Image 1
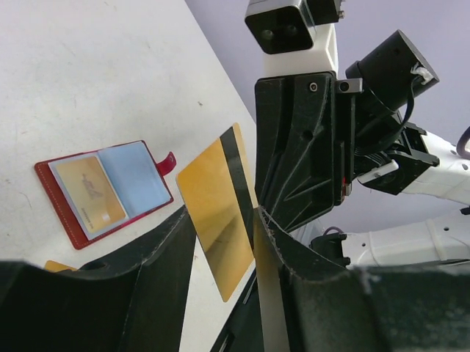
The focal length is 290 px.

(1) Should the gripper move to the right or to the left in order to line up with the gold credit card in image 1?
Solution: left
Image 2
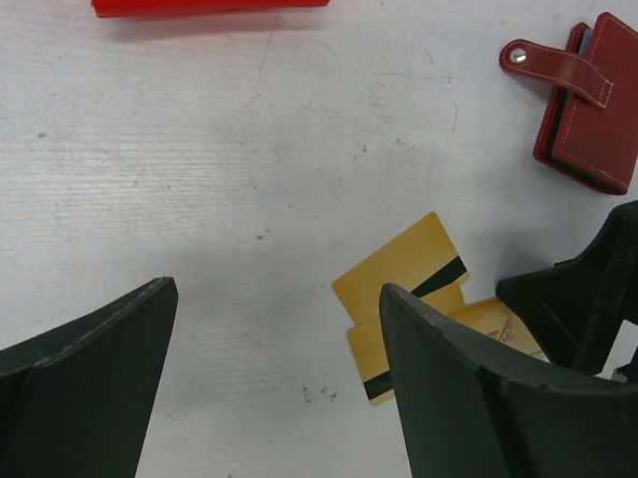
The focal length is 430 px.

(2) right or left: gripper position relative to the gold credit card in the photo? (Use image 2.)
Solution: left
